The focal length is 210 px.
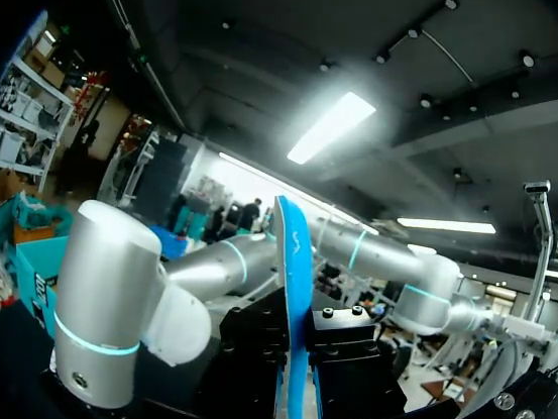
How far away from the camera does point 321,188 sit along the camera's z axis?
4666 mm

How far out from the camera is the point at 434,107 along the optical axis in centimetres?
171.0

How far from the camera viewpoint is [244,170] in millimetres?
4752

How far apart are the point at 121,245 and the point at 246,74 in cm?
330.5

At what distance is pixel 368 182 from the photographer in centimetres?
396.4

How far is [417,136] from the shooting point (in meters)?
2.048

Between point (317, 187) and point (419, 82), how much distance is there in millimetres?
3263

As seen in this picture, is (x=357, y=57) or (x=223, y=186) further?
(x=223, y=186)

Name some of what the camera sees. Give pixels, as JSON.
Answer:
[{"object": "insole", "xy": [289, 309]}]

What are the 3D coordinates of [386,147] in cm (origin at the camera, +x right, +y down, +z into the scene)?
(147.7, -86.6, 260.2)

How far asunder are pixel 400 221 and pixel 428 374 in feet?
10.975

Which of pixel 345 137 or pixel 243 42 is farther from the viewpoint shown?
pixel 345 137

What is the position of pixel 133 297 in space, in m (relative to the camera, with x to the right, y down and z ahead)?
(-0.115, 0.066, 0.127)

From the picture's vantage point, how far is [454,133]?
5.101 feet

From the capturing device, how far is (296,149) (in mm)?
2932

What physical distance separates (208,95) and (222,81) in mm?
745

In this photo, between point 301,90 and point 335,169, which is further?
point 335,169

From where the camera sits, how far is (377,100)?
2.135 meters
